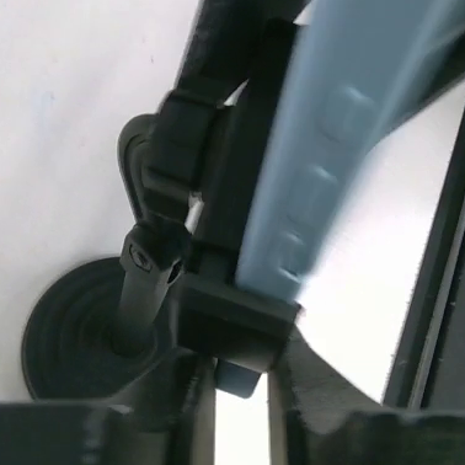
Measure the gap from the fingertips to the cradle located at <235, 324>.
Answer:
Approx. 59mm
